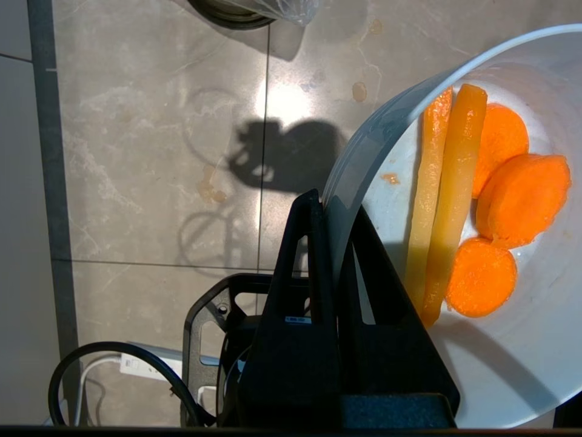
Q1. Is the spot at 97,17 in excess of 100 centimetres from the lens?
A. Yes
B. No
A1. B

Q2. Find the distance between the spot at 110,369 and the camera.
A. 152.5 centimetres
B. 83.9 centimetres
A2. B

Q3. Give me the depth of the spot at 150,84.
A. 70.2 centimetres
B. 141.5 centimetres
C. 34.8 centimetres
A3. A

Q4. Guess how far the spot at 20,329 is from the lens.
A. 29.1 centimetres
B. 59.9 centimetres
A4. B

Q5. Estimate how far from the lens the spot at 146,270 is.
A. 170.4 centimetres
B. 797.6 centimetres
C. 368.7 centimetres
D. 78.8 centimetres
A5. D

